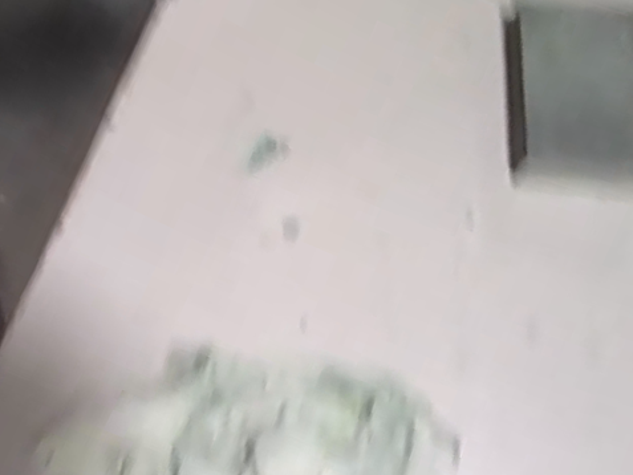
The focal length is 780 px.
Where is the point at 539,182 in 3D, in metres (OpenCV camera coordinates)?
(0.114, -0.028, 0.398)

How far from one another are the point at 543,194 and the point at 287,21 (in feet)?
0.562

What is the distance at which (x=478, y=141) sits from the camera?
16.29 inches

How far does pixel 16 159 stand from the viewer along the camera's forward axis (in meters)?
1.483

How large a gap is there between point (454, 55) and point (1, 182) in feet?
4.045

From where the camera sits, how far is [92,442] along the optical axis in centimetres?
28.8

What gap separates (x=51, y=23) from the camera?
1.581m

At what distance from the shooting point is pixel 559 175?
0.395 metres

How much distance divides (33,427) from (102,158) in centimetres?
14.5

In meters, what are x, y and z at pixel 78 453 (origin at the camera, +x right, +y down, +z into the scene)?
(-0.088, 0.080, 0.287)

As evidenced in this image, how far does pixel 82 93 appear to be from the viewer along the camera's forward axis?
1535 mm

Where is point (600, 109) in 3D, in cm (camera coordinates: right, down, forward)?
(14.3, -6.4, 39.3)

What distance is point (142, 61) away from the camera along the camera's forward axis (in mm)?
441

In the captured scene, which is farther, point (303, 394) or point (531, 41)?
point (531, 41)

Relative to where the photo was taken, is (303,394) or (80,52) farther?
(80,52)

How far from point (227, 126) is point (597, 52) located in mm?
195

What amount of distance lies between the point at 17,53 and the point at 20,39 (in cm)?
3.3

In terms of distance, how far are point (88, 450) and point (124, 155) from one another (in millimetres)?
178

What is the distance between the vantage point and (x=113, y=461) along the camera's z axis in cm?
28.9

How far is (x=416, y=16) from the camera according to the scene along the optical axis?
0.439 meters

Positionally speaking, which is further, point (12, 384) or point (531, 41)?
point (531, 41)

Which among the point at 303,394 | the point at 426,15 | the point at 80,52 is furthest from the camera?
the point at 80,52

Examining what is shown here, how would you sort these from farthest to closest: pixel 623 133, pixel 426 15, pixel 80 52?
pixel 80 52, pixel 426 15, pixel 623 133
